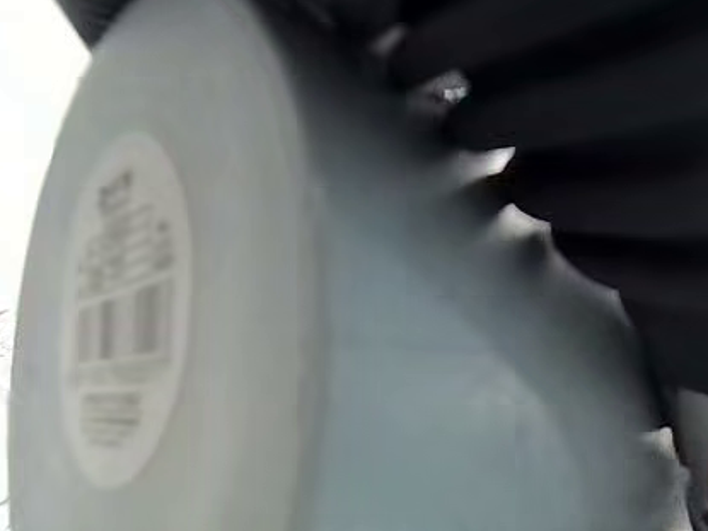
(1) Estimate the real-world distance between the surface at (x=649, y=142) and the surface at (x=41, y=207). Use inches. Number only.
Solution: 4.1
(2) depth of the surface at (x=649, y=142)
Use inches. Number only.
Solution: 2.0
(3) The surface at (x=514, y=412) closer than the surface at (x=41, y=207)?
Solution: Yes.
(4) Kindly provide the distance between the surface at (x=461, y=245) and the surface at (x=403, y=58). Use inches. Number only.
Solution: 0.9
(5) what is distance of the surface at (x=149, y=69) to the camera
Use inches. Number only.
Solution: 2.9
